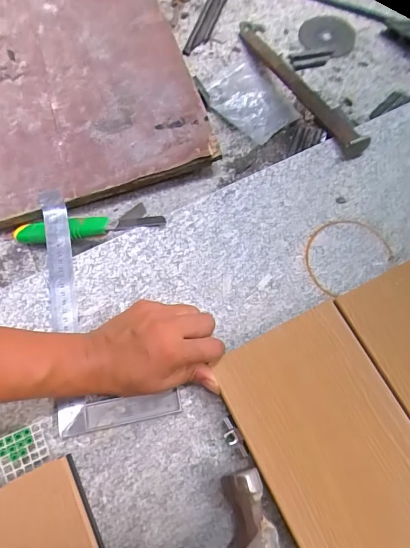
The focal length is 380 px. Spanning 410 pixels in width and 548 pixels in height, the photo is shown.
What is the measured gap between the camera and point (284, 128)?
1.879 ft

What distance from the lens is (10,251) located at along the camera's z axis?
20.15 inches

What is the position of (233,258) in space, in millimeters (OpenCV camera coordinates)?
(33, -18, 439)

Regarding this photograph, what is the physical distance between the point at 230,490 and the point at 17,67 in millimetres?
639

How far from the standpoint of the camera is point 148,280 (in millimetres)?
430

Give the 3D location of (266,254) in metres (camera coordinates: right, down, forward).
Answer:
(0.072, -0.023, 0.440)

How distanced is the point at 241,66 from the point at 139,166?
0.900 feet

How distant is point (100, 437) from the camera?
37.5 centimetres

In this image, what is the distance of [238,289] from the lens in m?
0.426

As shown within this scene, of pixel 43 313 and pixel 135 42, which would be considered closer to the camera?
pixel 43 313

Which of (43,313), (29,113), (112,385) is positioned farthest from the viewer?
(29,113)

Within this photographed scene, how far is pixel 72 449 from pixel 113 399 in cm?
6.0

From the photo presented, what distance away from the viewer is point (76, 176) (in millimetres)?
510

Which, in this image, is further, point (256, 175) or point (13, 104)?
point (13, 104)

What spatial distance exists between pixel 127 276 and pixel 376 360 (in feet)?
0.915

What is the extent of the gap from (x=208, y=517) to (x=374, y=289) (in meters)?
0.275

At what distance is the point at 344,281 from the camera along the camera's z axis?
42.7cm

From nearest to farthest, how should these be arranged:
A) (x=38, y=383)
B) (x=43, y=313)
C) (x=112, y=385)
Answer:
(x=38, y=383)
(x=112, y=385)
(x=43, y=313)

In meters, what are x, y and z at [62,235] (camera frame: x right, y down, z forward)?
(-0.169, -0.046, 0.449)

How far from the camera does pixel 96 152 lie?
0.530 meters

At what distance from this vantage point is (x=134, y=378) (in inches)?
13.65
